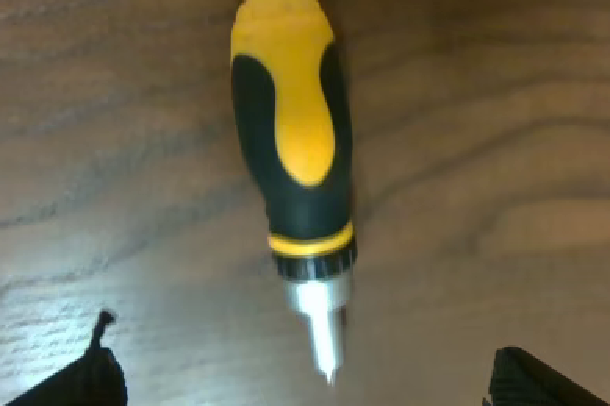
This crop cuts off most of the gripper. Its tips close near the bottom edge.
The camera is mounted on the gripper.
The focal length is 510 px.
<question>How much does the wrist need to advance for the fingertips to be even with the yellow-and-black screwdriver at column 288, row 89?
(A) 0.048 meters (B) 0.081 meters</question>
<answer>A</answer>
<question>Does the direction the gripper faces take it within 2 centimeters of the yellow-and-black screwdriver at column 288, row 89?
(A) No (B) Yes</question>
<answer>A</answer>
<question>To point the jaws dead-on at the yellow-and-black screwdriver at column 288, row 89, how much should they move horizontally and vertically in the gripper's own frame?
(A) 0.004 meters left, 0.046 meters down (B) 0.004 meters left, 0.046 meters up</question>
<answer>B</answer>
